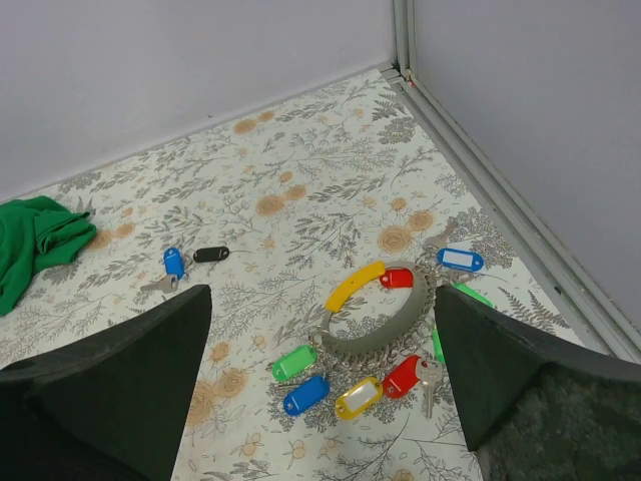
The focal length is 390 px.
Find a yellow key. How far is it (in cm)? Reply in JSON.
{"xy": [366, 393], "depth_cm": 36.3}
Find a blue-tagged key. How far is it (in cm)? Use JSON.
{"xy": [310, 393], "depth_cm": 36.7}
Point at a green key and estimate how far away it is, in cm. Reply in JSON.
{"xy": [301, 358], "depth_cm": 39.5}
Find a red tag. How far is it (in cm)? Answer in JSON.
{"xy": [402, 380], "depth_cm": 36.2}
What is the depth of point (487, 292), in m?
0.40
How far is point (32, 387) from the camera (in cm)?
5.9
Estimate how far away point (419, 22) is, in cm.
61.1
